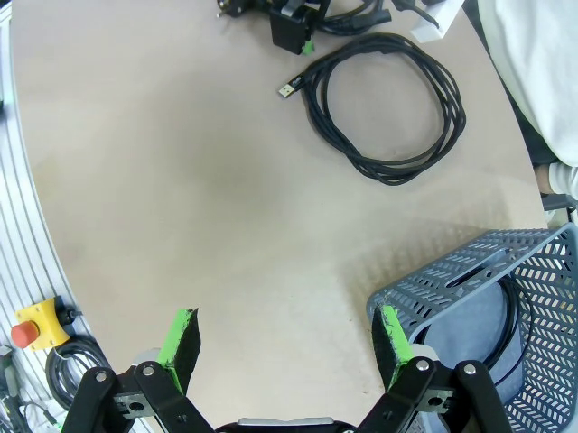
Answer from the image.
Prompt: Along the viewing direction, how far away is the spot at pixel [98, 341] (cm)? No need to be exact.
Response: ~32 cm

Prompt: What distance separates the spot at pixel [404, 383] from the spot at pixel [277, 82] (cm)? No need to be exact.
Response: ~31 cm

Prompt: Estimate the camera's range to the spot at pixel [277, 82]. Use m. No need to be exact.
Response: ~0.32 m

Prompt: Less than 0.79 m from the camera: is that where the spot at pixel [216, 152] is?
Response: yes

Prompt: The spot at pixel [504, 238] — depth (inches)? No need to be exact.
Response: ~11 in

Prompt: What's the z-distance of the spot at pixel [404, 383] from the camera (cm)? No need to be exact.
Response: ~8 cm

